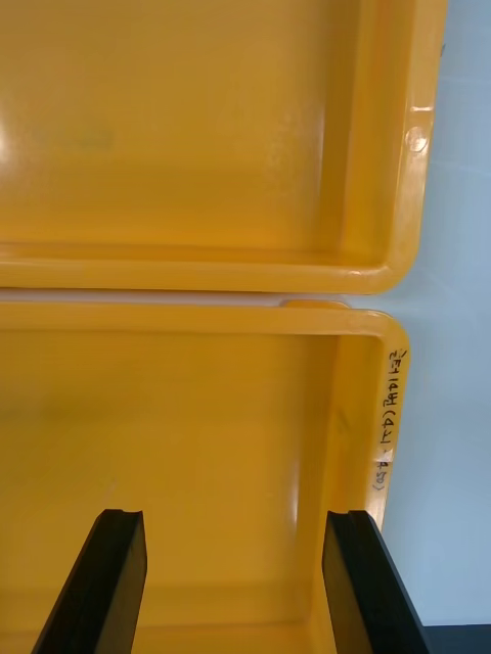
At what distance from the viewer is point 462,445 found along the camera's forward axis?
12.82 inches

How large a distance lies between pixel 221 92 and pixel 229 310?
0.461 ft

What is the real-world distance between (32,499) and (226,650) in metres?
0.21

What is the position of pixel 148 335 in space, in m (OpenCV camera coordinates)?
(-0.061, 0.006, 0.280)

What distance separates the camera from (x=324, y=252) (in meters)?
0.28

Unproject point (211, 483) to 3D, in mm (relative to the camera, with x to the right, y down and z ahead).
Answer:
(-20, 122, 312)

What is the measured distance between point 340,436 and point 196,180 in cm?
20.3

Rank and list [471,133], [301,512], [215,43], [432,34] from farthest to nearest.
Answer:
[301,512]
[471,133]
[215,43]
[432,34]

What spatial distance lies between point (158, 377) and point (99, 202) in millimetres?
124

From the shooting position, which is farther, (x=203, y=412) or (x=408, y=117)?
(x=203, y=412)

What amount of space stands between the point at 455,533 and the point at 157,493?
259 millimetres

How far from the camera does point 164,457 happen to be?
0.994ft

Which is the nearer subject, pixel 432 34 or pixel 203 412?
pixel 432 34

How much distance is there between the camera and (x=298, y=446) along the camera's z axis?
1.022 ft

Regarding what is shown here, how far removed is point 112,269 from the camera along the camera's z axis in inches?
8.13

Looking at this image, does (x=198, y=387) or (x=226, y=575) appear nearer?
(x=198, y=387)

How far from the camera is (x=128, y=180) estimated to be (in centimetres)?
25.6

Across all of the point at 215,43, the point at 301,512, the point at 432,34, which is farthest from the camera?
the point at 301,512

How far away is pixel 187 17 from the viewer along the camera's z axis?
0.24 m

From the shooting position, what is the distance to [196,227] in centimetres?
26.6

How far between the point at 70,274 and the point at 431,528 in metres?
0.35

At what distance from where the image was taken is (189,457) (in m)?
0.30

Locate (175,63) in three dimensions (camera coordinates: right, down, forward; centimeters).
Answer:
(-3.7, -16.0, 24.3)
